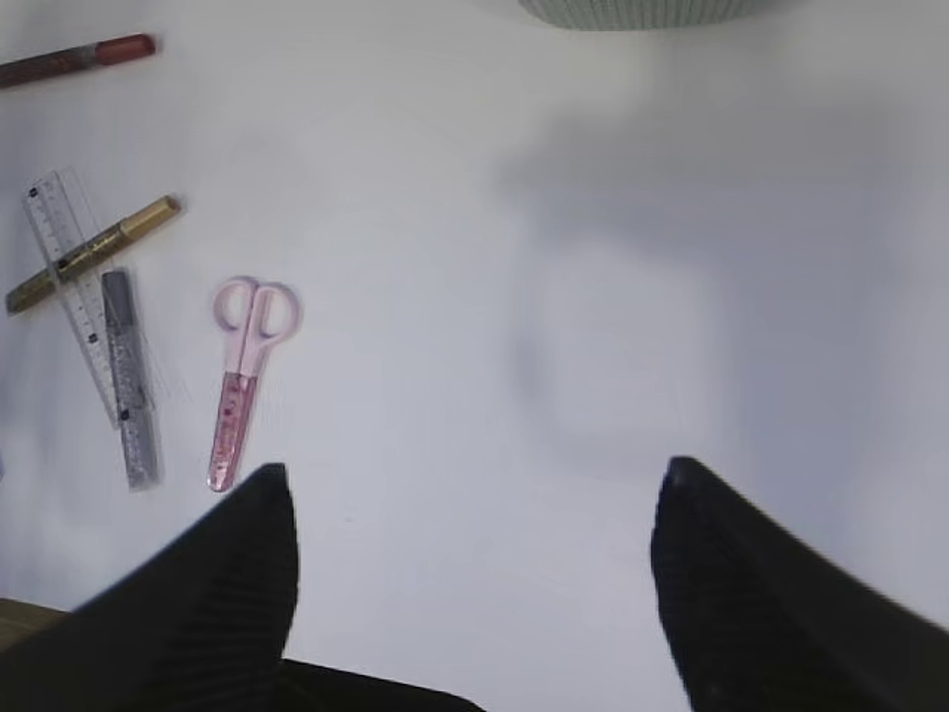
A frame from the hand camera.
Relative to the gripper, the scissors is on the left.
The remaining forward travel before the fingers are even with the ruler is 34.6 centimeters.
Relative to the jaws, the side-to-side position of the ruler is 25.0 centimeters to the left.
The approach-axis offset between the TCP and the scissors is 28.3 centimeters.
